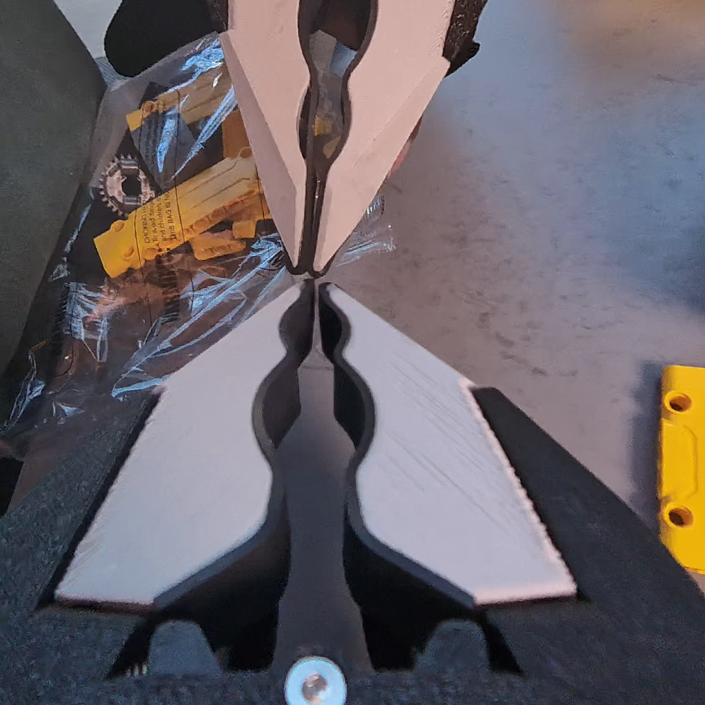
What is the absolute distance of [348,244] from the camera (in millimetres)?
226

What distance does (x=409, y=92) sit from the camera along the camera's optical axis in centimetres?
13.8

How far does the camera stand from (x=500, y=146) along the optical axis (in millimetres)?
231

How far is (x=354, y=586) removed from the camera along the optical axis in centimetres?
7.8

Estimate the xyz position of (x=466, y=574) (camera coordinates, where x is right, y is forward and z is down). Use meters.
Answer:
(0.014, 0.068, 0.027)

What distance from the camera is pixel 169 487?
0.076m

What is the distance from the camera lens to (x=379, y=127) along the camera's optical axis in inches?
5.45

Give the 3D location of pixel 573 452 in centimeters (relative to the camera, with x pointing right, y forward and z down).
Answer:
(6.6, 16.9, 3.0)

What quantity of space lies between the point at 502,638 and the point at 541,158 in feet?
0.671

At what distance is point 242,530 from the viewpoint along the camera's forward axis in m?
0.071

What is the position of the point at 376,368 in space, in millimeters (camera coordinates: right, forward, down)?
(4, 103, 3)

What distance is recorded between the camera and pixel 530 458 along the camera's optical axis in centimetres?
8.5

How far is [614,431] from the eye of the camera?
168 millimetres

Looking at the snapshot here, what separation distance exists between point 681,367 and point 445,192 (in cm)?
11.2
